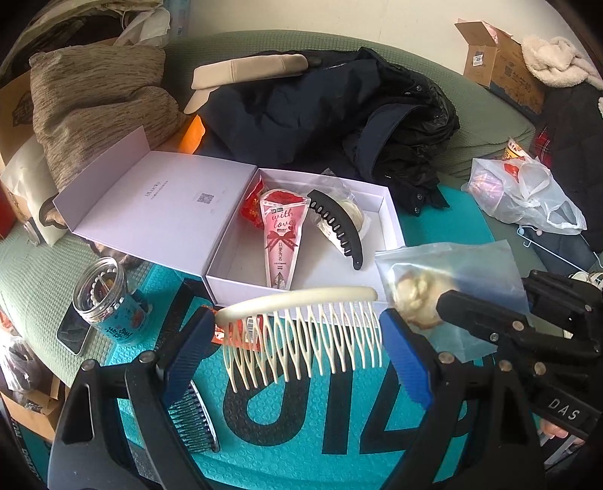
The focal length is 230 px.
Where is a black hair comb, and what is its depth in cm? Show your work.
Position in the image: (335, 216)
Edges: (313, 189), (362, 257)
Span in the image = √((362 - 313)² + (257 - 189)²) = 84 px
Actual span ≈ 11.8 cm
Distance = focal length · actual span / span in the image = 230 · 11.8 / 84 = 32.3 cm
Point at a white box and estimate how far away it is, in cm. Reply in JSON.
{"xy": [132, 201], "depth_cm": 26.2}
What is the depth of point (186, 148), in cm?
36.5
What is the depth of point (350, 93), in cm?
30.5
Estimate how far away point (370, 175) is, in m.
0.35
